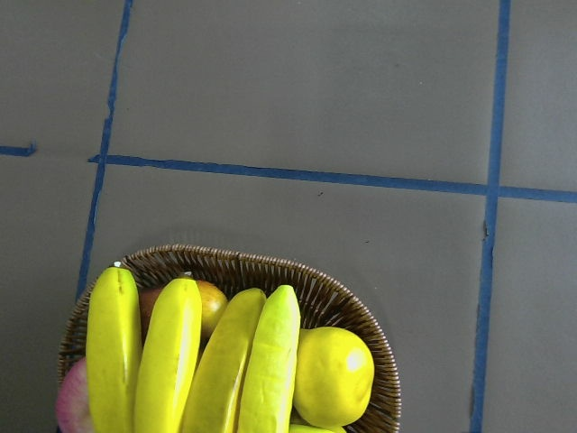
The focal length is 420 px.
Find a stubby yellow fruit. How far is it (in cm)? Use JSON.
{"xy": [335, 364], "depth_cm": 32.0}
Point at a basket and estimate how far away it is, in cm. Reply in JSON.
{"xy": [327, 304], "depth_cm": 38.1}
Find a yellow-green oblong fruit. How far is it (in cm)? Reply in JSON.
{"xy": [211, 410], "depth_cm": 29.9}
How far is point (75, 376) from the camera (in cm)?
35.0
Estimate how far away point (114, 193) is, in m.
0.451
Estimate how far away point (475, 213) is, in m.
0.389
